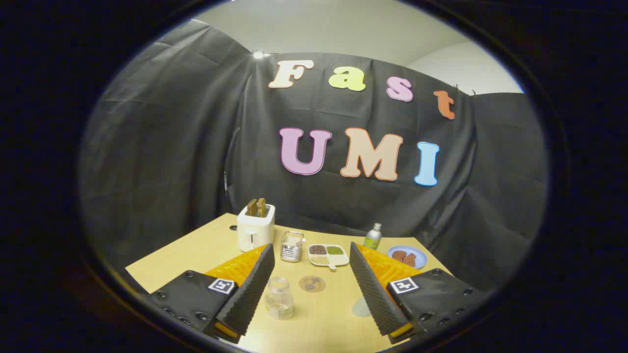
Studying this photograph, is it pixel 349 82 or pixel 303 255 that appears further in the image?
pixel 349 82

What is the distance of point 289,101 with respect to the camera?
0.899m

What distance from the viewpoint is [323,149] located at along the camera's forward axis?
903mm

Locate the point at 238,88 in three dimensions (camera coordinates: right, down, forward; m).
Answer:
(-0.540, -0.723, 0.801)

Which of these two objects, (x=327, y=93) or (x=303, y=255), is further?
(x=327, y=93)

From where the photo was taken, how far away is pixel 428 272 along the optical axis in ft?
0.216

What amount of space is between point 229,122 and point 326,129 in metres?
0.610

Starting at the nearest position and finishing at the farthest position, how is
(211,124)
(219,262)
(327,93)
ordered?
1. (219,262)
2. (211,124)
3. (327,93)

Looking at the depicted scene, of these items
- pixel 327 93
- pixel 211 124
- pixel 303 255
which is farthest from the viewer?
pixel 327 93

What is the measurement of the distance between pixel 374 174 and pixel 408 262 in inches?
22.73

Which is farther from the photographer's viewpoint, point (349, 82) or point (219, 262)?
point (349, 82)

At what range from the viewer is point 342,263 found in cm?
52.5

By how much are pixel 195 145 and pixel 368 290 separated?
0.938 meters

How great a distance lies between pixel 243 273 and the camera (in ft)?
0.270

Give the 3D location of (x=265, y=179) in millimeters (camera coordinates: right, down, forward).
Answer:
(-333, -22, 955)

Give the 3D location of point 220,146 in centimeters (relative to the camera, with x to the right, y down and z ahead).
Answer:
(-59.0, -24.6, 80.7)

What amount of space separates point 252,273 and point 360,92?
109.8 cm

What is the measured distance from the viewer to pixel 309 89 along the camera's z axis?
0.882 m

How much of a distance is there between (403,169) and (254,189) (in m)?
0.920

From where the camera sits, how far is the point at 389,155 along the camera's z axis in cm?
86.6

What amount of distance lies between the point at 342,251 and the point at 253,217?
0.384m

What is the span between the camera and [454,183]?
0.794m

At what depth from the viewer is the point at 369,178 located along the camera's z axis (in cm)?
89.2
